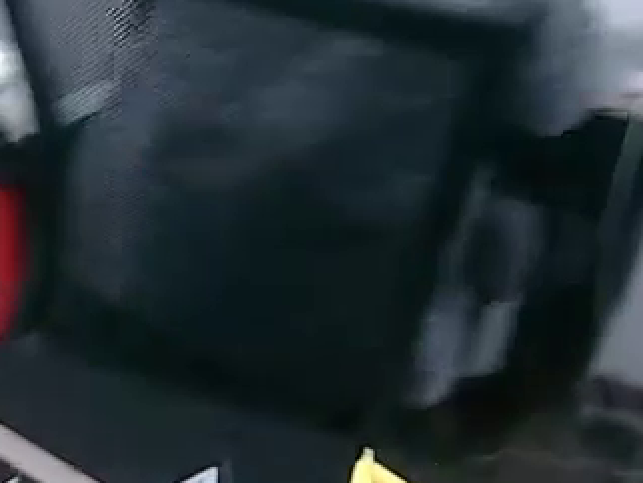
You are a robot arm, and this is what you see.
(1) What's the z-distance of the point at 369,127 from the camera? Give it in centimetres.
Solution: 74.6 cm.
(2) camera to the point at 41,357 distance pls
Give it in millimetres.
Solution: 503 mm.
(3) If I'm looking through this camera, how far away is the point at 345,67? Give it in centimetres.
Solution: 72.8 cm.
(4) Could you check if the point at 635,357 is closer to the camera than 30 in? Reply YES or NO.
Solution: NO.
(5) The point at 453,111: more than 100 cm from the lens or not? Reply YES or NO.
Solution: NO.
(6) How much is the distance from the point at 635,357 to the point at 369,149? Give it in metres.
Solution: 1.144 m.
